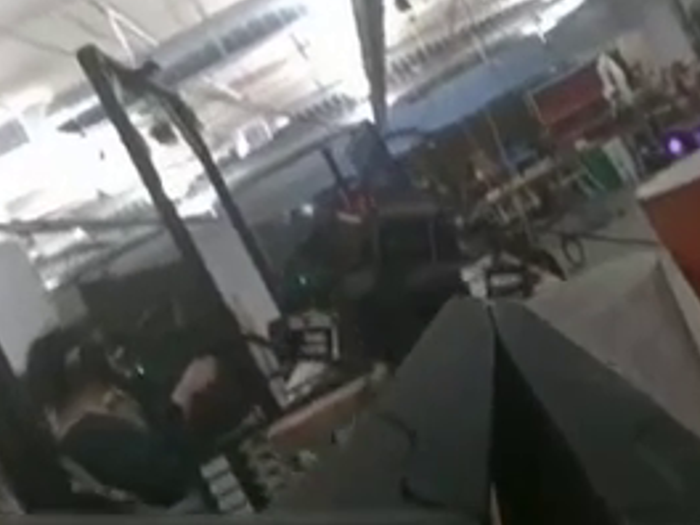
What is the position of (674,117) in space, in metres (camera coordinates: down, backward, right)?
(-0.779, -4.480, 1.754)

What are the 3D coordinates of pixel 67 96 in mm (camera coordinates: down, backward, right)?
(-828, -4326, -1392)

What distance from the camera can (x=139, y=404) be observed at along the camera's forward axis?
2.305 m

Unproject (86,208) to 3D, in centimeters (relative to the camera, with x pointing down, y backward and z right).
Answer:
(-26.9, -422.5, -125.9)

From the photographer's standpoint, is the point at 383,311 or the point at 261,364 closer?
the point at 383,311

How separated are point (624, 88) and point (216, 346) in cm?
304.0

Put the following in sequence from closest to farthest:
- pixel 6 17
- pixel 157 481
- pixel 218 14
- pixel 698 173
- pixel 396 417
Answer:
pixel 396 417
pixel 698 173
pixel 157 481
pixel 6 17
pixel 218 14

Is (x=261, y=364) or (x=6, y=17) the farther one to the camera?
(x=6, y=17)

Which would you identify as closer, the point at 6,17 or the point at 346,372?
the point at 346,372

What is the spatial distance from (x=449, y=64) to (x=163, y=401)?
9.160 feet

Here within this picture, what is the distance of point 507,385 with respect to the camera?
88 millimetres

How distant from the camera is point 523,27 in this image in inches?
175.85

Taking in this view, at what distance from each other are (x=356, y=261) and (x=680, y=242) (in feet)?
1.009

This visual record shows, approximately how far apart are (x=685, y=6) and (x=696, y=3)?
6.0 centimetres

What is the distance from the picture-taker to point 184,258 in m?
2.440

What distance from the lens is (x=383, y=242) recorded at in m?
0.645

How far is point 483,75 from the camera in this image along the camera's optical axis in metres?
4.483

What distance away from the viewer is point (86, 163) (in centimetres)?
422.3

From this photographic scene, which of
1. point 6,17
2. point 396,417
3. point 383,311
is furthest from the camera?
point 6,17

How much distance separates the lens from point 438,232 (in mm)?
636

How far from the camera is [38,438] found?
0.774 metres

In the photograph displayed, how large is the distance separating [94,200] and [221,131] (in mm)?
725

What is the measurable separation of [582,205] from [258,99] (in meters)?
1.793
